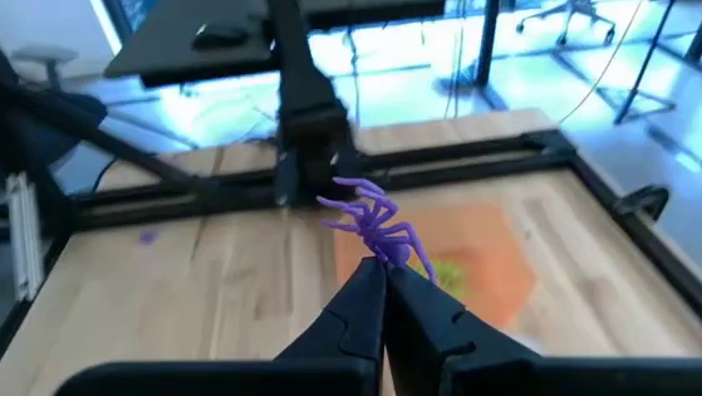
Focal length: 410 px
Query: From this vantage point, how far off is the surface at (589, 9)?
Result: 9.7 feet
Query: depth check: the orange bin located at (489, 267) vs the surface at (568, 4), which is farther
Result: The surface at (568, 4)
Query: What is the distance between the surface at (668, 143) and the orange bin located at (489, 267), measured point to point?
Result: 6.9 feet
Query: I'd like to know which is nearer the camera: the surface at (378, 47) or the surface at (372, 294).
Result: The surface at (372, 294)
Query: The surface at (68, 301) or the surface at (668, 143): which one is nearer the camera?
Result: The surface at (68, 301)
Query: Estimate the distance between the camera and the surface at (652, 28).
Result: 9.6 feet
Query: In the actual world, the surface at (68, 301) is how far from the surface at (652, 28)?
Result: 12.3 feet
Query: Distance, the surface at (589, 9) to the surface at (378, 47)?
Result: 5.1 feet
